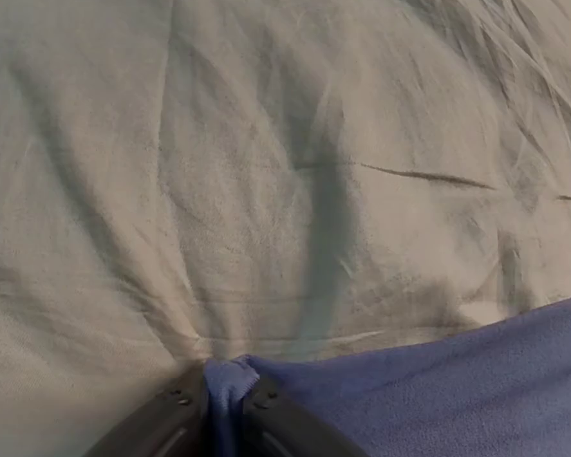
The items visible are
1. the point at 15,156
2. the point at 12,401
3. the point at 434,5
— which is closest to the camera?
the point at 12,401

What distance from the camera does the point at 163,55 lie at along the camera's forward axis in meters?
0.119

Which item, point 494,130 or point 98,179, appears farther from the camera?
point 494,130

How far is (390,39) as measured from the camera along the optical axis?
143 mm

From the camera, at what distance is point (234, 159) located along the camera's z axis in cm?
10.8

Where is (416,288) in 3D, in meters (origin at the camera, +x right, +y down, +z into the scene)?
(0.039, 0.018, 0.104)

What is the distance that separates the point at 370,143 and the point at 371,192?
0.019 metres

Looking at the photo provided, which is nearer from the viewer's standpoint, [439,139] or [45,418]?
[45,418]

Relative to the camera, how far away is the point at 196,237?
0.320 feet

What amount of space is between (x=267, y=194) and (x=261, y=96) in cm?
3.7

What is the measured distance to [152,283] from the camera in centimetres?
9.1

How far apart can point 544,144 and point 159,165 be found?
16.3cm

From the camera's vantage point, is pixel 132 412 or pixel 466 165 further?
pixel 466 165

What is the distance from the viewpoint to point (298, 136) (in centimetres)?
11.5

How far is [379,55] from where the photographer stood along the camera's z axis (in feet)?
0.450

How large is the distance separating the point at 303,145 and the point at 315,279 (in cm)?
4.3

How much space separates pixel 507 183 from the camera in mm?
126

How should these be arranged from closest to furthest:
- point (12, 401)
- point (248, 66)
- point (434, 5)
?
1. point (12, 401)
2. point (248, 66)
3. point (434, 5)

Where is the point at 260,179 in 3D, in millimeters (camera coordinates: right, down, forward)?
(-7, -14, 107)

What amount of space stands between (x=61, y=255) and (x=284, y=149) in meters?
0.074

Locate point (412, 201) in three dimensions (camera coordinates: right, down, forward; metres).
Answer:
(0.041, -0.008, 0.114)

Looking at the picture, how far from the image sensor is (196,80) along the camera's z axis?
0.382 ft

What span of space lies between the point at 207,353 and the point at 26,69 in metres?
0.124
